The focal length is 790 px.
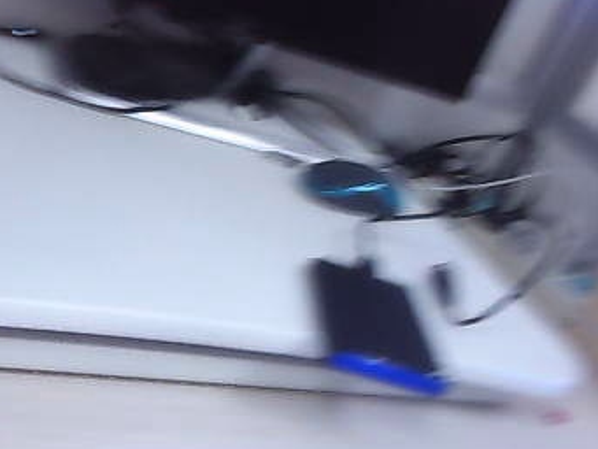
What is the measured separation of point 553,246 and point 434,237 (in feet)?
0.673

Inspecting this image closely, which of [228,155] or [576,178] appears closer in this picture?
[228,155]

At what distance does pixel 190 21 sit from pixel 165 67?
0.061 metres

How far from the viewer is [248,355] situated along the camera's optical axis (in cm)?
48.7

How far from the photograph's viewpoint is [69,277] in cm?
43.3

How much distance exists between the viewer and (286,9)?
76.6cm

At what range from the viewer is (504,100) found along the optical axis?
3.476 ft

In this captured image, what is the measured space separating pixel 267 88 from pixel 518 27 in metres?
0.357

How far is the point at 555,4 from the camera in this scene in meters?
1.026

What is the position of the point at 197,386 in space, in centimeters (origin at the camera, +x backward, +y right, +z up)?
(-48.9, -6.4, -10.1)

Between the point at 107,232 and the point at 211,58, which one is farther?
the point at 211,58

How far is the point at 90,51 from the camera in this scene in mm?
732

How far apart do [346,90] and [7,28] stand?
380 mm

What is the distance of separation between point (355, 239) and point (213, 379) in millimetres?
208

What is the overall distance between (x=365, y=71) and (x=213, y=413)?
462 millimetres

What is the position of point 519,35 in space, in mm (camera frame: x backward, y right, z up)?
(-1034, 277, 235)

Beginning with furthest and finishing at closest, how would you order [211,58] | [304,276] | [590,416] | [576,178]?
[576,178], [211,58], [590,416], [304,276]

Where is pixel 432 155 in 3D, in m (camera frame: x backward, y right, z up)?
(-1.014, 0.167, 0.086)

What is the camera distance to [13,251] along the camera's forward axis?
17.02 inches

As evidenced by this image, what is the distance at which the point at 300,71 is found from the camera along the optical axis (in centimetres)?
90.7

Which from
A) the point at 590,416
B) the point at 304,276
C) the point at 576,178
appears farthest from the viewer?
the point at 576,178

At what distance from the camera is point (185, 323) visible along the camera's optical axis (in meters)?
0.449
